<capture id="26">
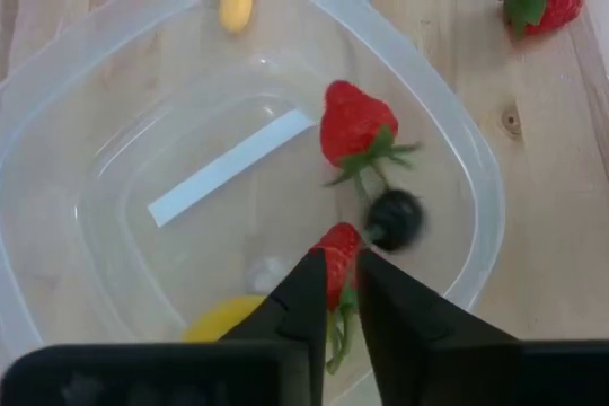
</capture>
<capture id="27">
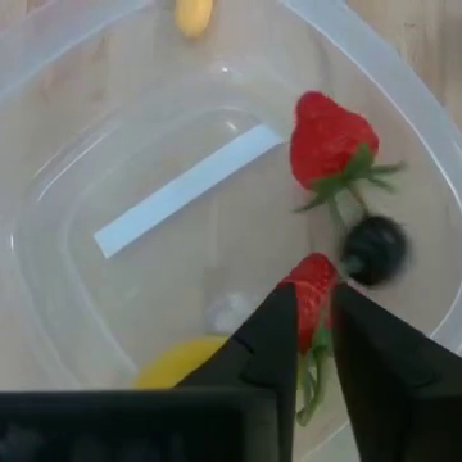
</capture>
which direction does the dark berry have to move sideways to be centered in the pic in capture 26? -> left
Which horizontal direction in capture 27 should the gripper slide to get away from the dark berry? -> left
